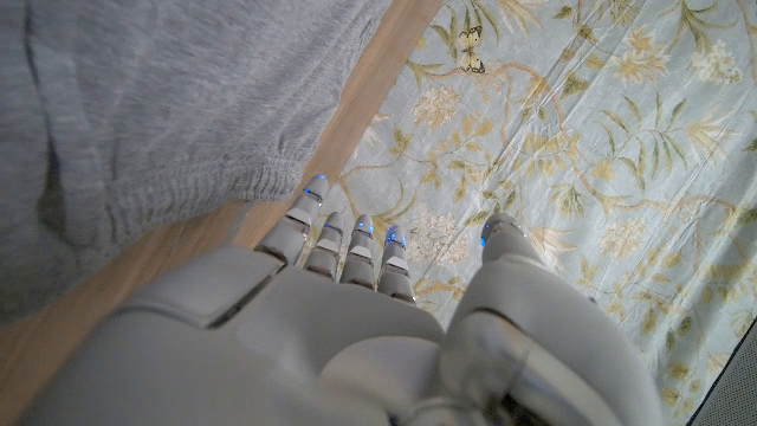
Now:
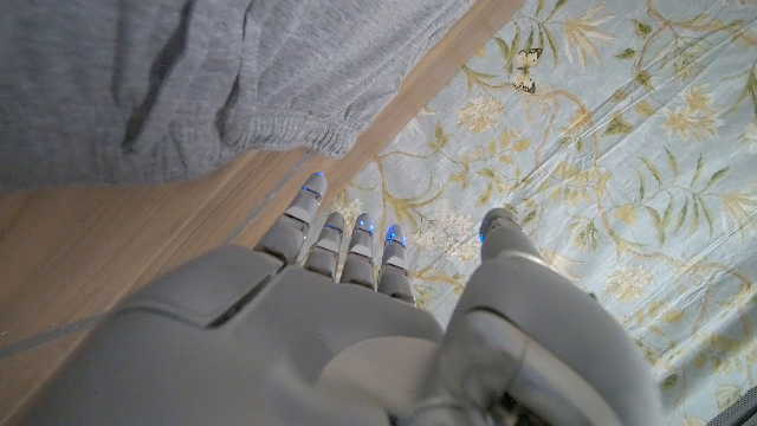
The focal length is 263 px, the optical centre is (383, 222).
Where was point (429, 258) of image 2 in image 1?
[420, 270]
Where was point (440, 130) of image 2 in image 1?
[399, 133]
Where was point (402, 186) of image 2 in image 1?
[373, 202]
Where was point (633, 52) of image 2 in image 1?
[570, 9]
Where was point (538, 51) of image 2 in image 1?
[478, 29]
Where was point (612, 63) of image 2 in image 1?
[552, 24]
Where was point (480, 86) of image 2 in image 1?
[429, 78]
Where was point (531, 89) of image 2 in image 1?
[480, 69]
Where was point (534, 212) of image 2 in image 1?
[513, 193]
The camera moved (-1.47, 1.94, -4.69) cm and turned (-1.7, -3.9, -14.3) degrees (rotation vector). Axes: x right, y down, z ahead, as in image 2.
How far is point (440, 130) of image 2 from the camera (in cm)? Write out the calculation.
Same point in image 1: (399, 133)
Lens distortion: small
Without the rotation = (399, 133) rotated by (1.7, 3.9, 14.3) degrees = (440, 133)
Shift in y = 133 − 130 = 3 px, too small to triangulate
Estimated depth ≈ 54.7 cm
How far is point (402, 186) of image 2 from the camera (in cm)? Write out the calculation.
Same point in image 1: (373, 202)
Lens distortion: small
Without the rotation = (373, 202) rotated by (1.7, 3.9, 14.3) degrees = (397, 195)
Shift in y = 195 − 186 = 9 px, too small to triangulate
Estimated depth ≈ 55.7 cm
